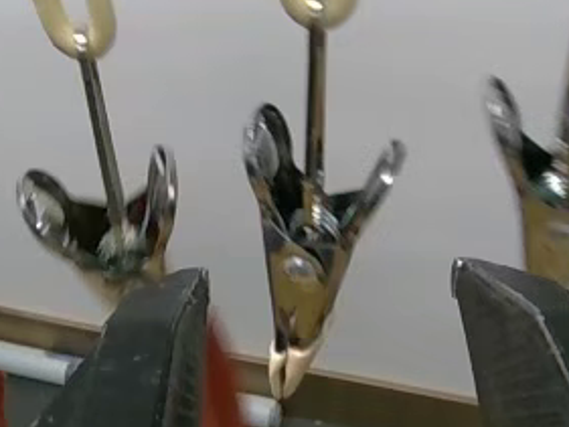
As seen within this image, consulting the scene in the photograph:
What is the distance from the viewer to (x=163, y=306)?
86 millimetres

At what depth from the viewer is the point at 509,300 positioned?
0.088 metres

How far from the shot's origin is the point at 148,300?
88 mm

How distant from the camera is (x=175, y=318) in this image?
3.29 inches

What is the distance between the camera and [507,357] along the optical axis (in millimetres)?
88
